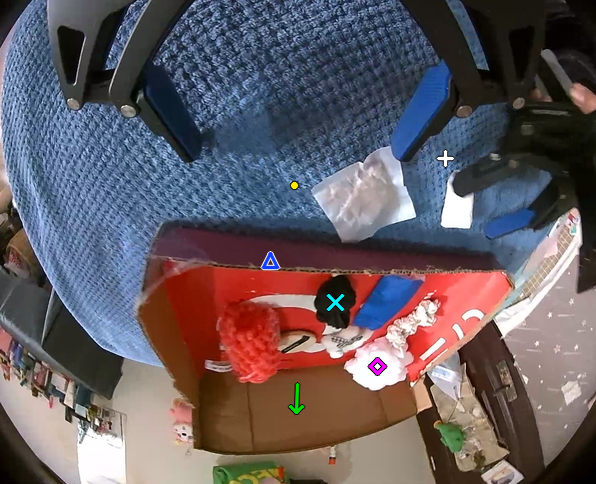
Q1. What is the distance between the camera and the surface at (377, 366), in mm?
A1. 259 millimetres

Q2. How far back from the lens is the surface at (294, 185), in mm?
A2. 133 millimetres

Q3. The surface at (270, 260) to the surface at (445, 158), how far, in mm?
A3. 140 millimetres

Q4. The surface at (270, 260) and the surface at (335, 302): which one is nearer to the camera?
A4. the surface at (270, 260)

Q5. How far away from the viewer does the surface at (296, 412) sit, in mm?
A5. 264 millimetres

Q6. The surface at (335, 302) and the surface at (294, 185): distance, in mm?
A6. 93 millimetres

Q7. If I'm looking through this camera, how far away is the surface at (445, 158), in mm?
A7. 134 millimetres

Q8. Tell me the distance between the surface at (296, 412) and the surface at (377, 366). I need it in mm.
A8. 132 millimetres

